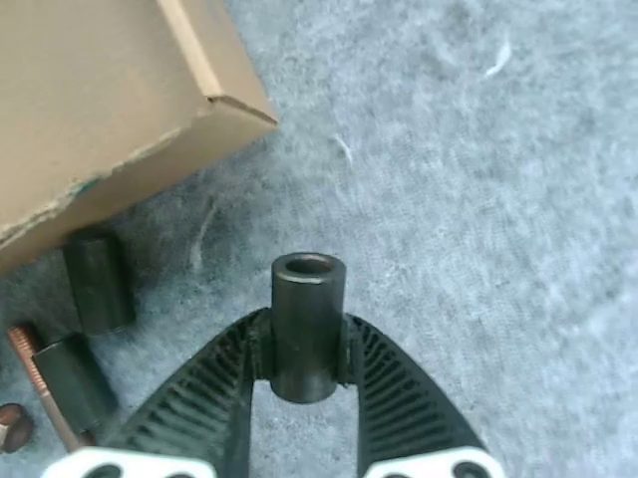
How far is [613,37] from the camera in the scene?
0.441 ft

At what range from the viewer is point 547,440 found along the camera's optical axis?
6.06 inches

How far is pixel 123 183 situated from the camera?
0.432ft

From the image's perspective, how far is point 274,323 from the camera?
115 millimetres

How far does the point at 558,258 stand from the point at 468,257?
28 mm

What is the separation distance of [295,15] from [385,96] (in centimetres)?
4.0

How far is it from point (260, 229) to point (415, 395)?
0.087 metres

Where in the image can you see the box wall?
[100, 111]

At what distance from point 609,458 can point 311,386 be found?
4.41 inches

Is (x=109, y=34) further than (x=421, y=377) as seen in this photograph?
Yes

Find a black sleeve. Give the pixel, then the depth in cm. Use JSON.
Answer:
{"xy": [310, 283], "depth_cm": 10.8}

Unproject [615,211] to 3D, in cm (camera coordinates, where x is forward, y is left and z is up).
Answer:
(14.1, -8.9, 0.9)

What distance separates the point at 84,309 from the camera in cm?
15.9

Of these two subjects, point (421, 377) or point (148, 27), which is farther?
point (148, 27)

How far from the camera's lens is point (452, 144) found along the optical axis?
14.6 centimetres

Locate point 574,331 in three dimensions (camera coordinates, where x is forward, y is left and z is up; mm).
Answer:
(148, -80, -30)

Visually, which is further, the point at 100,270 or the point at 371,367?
the point at 100,270

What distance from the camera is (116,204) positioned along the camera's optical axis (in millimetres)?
153

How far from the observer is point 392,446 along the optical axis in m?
0.080
